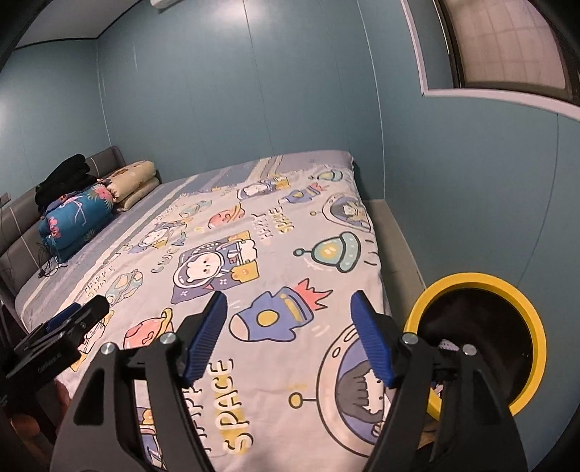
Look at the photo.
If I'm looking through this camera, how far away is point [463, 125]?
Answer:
17.8 inches.
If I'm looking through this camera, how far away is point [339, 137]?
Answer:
60.8 inches.
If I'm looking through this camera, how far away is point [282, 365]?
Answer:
12.4 inches.
